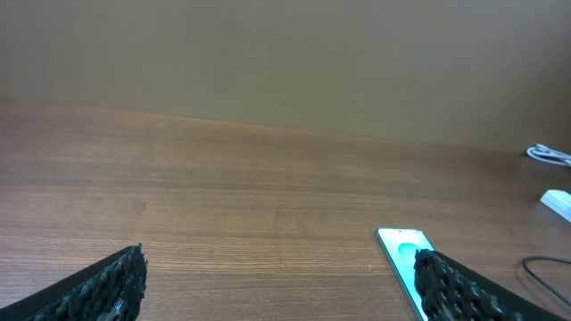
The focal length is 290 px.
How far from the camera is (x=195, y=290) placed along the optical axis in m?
0.274

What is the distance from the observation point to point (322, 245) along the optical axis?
1.165 ft

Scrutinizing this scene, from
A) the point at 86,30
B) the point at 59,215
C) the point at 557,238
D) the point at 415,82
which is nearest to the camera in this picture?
the point at 59,215

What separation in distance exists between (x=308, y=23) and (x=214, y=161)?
31.4 centimetres

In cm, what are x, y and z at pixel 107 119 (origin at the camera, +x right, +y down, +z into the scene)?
(-33.3, -7.7, 53.5)

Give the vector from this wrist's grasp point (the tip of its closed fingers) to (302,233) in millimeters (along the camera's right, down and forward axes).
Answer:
(22, 58, 273)

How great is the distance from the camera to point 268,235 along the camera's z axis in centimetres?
35.3

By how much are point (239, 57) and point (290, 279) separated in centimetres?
42.5

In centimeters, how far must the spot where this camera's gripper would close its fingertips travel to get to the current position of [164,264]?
24.3

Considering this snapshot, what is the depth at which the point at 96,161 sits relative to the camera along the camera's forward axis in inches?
16.52

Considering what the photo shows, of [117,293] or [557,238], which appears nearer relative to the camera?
[117,293]

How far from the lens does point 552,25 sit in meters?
0.612

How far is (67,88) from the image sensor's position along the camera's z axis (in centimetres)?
54.5

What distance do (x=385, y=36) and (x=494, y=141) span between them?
1.440 ft

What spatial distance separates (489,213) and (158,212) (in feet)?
1.708

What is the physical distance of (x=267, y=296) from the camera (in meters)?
0.282

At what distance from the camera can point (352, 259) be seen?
343 millimetres

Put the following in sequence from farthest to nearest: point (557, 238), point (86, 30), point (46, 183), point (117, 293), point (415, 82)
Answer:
1. point (415, 82)
2. point (86, 30)
3. point (557, 238)
4. point (46, 183)
5. point (117, 293)

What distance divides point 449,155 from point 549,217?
219 mm

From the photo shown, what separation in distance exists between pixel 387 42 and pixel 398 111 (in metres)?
0.160

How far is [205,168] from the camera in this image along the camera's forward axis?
453 millimetres

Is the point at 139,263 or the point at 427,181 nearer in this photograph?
the point at 139,263

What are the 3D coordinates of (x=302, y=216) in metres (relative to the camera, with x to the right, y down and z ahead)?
(0.021, 0.075, 0.396)

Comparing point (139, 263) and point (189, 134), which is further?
point (189, 134)

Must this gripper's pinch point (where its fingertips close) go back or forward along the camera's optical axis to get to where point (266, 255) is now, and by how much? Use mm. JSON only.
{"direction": "forward", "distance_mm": 230}

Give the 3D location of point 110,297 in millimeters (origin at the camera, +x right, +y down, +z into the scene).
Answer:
(-47, 37, 77)

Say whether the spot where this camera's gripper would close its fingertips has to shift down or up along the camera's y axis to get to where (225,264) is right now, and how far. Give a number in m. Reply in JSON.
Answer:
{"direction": "down", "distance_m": 0.075}
